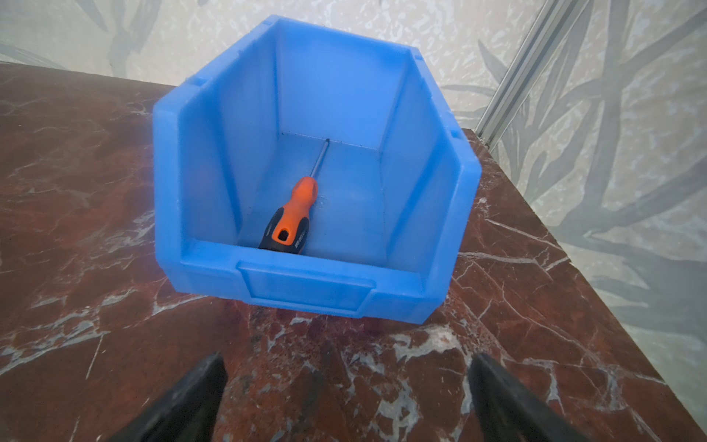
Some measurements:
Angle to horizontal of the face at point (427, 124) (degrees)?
89 degrees
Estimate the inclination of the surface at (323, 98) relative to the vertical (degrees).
1 degree
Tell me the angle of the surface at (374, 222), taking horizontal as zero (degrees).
0 degrees
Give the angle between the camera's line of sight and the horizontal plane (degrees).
45 degrees
